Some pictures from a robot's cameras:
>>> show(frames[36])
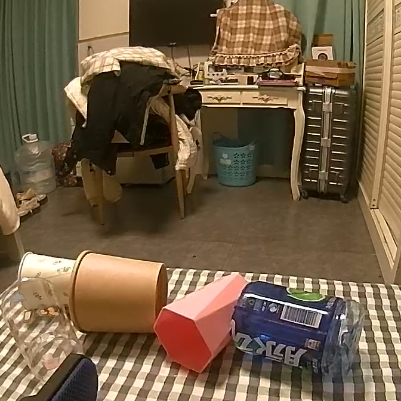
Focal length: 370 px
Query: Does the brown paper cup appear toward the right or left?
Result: left
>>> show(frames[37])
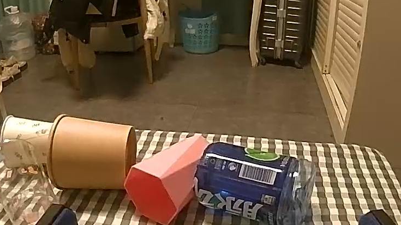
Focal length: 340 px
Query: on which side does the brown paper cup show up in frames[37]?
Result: left
